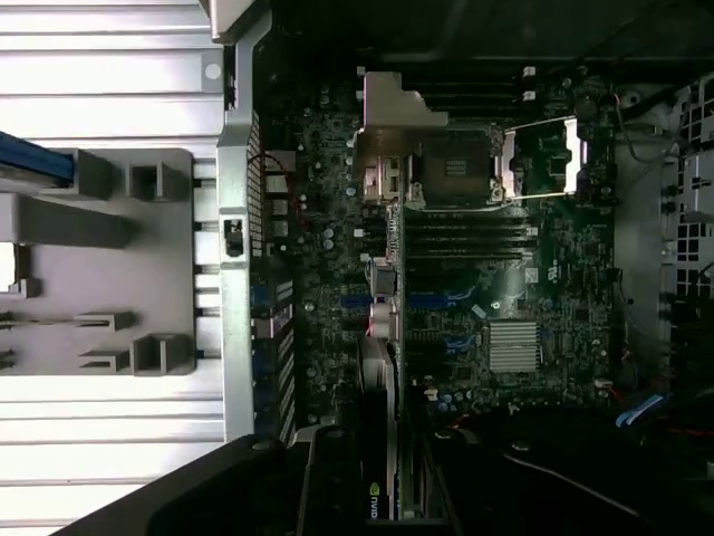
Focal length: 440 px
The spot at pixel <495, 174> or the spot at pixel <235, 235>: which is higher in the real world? spot at pixel <235, 235>
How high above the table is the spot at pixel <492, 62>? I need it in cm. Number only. 1.8
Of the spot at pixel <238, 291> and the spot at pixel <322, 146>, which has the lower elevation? spot at pixel <322, 146>
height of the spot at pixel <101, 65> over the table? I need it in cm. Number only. 0.0
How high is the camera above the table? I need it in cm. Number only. 39.9
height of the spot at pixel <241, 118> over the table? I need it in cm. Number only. 14.9
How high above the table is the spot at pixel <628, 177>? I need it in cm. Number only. 0.0
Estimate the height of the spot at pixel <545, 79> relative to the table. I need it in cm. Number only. 2.3
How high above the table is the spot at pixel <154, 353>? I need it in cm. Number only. 2.0
